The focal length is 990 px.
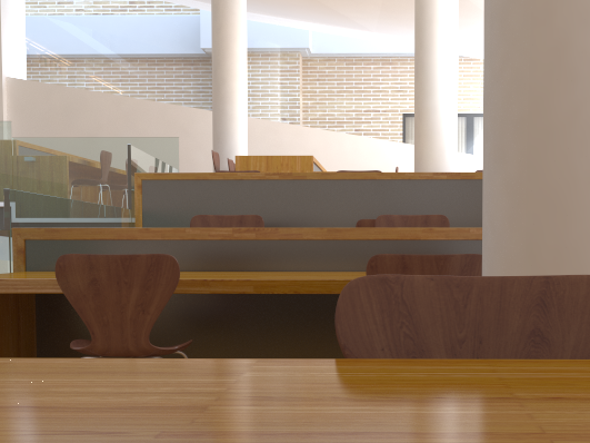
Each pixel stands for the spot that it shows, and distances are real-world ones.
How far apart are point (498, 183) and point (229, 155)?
31.8 feet

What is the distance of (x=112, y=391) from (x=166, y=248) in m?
3.31

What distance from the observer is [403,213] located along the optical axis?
685cm

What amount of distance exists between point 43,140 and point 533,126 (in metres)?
7.83

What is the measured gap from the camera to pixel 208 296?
13.3ft

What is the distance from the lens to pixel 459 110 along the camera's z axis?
14.0 meters

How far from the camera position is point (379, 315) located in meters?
1.25

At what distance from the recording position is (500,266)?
257 centimetres

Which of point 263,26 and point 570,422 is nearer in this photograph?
point 570,422

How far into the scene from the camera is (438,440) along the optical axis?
61 centimetres

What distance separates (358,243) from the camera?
13.3 ft

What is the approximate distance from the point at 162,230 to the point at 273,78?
408 inches

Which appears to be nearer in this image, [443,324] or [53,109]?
[443,324]

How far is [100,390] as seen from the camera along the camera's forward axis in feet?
2.76

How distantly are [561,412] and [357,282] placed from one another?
57 cm

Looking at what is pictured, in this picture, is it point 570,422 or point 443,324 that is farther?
point 443,324

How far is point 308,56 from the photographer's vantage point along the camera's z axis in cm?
1422

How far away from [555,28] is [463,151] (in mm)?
11655

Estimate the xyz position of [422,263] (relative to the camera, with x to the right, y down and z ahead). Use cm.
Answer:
(39, 13, 301)

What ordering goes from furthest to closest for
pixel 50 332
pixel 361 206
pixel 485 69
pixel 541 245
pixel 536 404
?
pixel 361 206, pixel 50 332, pixel 485 69, pixel 541 245, pixel 536 404

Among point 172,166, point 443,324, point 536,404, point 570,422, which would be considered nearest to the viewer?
point 570,422

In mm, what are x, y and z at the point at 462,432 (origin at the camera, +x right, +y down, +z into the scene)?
(111, 139, 638)

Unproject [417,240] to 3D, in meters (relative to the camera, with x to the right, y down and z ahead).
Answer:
(0.50, 0.08, 4.03)
